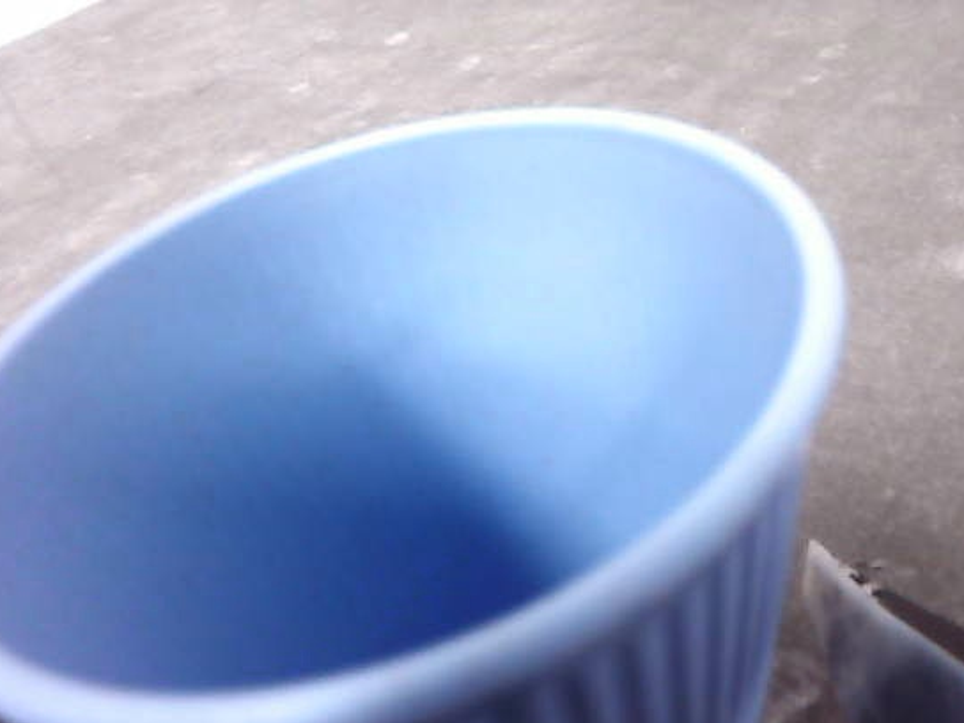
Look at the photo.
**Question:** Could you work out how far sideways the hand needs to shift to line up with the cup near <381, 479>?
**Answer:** Close to 25mm left.

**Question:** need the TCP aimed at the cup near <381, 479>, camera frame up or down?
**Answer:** Looks like up.

